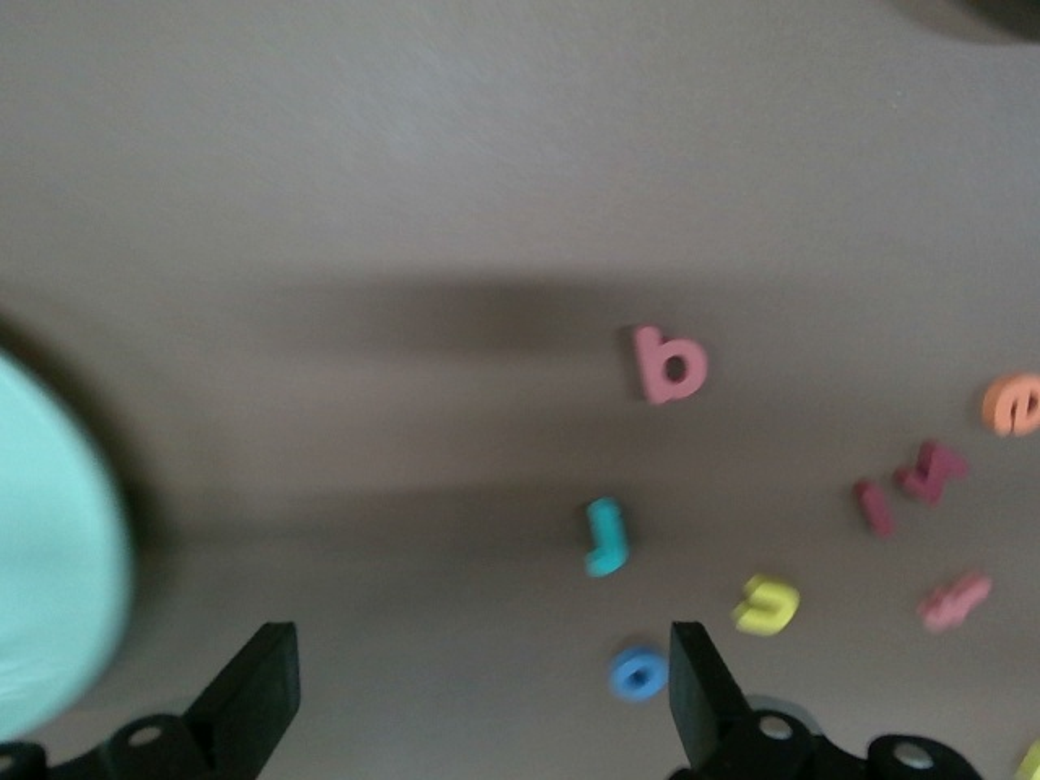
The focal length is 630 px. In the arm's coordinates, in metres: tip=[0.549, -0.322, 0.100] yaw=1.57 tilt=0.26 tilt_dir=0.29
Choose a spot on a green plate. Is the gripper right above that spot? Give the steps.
Green plate: at (62, 528)
Going straight down, the gripper lands at: (480, 461)
Gap right in the picture: about -0.165 m
Gap up in the picture: about -0.014 m
Picture right, in the arm's axes = (cos(yaw), sin(yaw)) = (cos(1.57), sin(1.57)) = (0.001, 1.000)
Picture up, in the arm's axes = (-sin(yaw), cos(yaw)) = (-1.000, 0.001)
Move = gap right * picture right + gap up * picture up = -0.165 * (0.001, 1.000) + (-0.014) * (-1.000, 0.001) = (0.014, -0.165) m
Target = tip + move = (0.549, -0.322) + (0.014, -0.165) = (0.563, -0.487) m
Distance to move = sqrt(0.014^2 + (-0.165)^2) = 0.166 m
Lined up (within 0.02 m)? 0.166 >= 0.02, so no
